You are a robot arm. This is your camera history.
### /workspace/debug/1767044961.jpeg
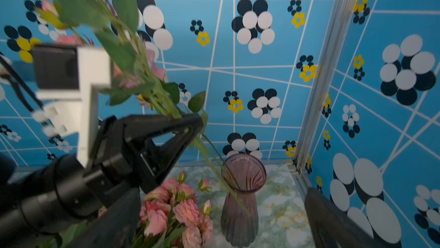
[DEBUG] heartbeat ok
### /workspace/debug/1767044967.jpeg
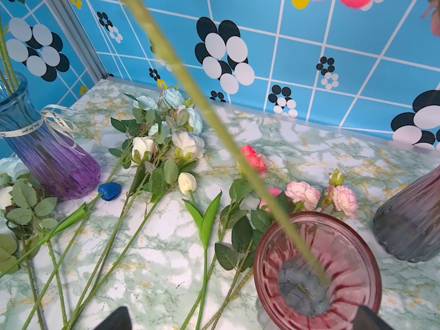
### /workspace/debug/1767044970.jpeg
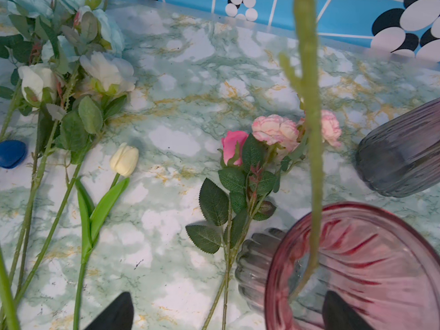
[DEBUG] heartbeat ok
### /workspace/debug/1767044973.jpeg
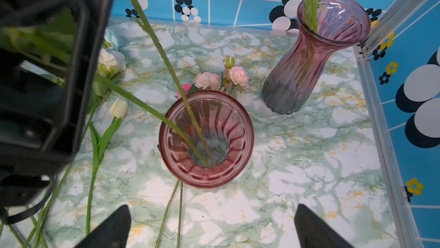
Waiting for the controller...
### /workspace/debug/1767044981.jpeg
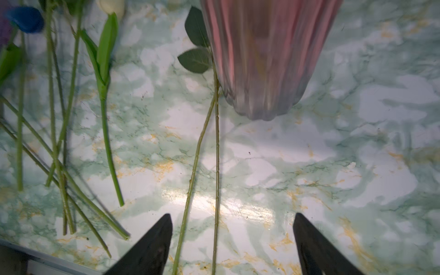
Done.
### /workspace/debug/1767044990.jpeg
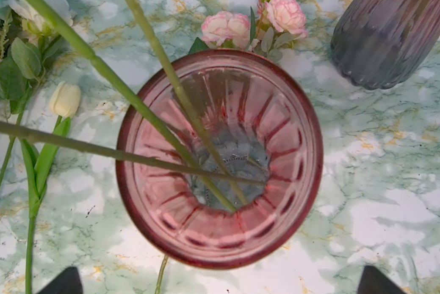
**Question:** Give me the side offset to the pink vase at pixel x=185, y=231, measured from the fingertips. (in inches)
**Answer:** It comes to 0.5 in to the left.

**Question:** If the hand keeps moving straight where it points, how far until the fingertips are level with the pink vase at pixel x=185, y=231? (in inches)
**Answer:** 1.4 in.

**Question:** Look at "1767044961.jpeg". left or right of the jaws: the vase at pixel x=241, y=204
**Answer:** From what I can see, right.

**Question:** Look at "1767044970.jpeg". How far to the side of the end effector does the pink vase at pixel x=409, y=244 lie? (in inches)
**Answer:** Roughly 4.0 in to the right for the pink vase at pixel x=409, y=244.

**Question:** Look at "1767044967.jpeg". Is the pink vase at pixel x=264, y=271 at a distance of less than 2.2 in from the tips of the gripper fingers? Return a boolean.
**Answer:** False

